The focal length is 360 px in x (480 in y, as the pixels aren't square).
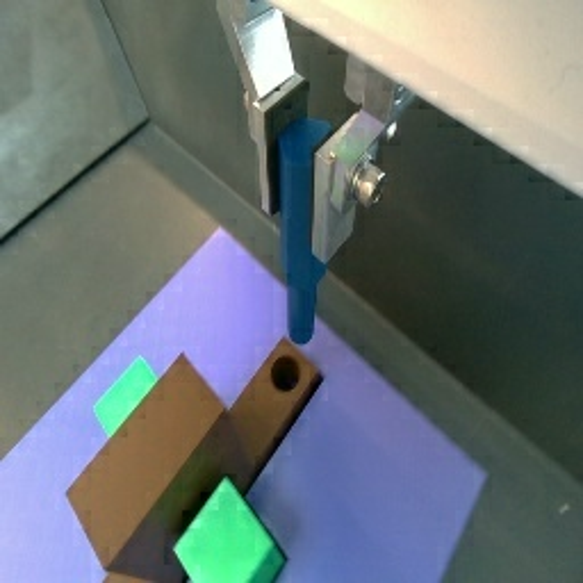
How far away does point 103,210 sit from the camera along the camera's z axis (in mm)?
400

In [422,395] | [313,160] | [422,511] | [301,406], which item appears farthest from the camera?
[422,395]

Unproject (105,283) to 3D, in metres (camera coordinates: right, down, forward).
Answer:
(-0.179, -0.006, 0.354)

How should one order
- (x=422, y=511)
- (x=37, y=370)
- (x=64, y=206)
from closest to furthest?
(x=422, y=511), (x=37, y=370), (x=64, y=206)

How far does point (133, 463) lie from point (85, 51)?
438mm

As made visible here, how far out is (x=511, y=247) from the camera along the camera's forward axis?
21.7 cm

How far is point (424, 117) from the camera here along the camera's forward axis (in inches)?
8.85

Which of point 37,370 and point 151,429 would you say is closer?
point 151,429

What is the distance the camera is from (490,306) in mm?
240

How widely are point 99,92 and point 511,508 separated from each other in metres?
0.524

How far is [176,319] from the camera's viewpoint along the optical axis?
262 millimetres

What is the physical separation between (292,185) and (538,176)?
0.151 m

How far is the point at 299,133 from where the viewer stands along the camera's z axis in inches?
5.25

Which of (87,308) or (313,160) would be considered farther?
(87,308)

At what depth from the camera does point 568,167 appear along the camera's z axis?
2.32 inches

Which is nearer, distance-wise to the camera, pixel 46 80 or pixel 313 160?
pixel 313 160

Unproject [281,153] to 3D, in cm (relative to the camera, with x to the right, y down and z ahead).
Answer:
(-0.1, -3.8, 13.1)

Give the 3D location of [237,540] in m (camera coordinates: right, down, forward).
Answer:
(-0.020, 0.078, 0.147)

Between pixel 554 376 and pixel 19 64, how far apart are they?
0.558 m

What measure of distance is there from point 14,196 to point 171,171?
0.174 meters

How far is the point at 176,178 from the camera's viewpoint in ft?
1.353

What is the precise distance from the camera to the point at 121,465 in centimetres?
13.9

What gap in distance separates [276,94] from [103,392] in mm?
197
